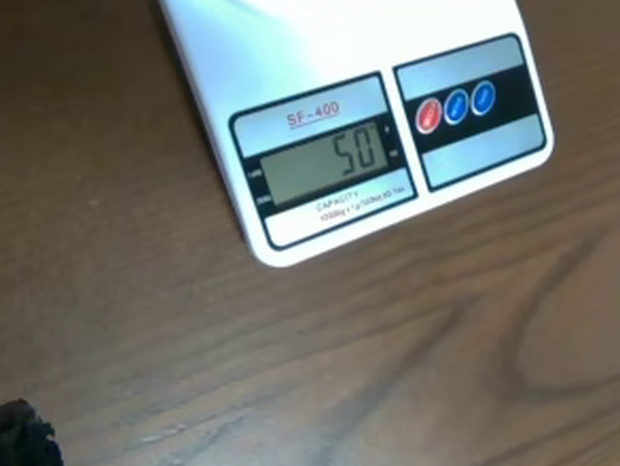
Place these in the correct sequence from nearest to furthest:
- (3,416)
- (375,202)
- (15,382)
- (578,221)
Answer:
(3,416) < (15,382) < (375,202) < (578,221)

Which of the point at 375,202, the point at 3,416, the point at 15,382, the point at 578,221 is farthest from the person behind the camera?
the point at 578,221

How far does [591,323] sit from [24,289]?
0.254 meters

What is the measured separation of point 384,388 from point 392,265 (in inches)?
2.09

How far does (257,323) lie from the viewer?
28.5cm

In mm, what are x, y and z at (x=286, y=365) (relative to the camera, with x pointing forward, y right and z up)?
(287, -9, -54)

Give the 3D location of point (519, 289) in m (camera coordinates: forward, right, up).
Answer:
(0.321, 0.100, -0.027)

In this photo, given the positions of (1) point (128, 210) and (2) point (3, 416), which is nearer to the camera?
(2) point (3, 416)

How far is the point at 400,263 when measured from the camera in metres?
0.305

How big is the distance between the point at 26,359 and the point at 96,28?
0.127m

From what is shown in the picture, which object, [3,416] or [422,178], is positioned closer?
[3,416]

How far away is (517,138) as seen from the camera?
0.308 meters

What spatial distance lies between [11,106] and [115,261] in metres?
0.068

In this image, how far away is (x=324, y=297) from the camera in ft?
0.964

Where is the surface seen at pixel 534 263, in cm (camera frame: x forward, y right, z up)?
(32.5, 10.9, -1.5)

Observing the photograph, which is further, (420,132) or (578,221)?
(578,221)

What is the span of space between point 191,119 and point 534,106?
155 mm

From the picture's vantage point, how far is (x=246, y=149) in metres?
0.268

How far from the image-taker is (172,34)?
0.269m

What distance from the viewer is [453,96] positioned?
29.7 centimetres

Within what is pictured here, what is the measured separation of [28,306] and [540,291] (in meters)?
0.222

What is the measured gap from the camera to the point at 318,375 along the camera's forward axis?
290 millimetres

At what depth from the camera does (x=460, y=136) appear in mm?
299
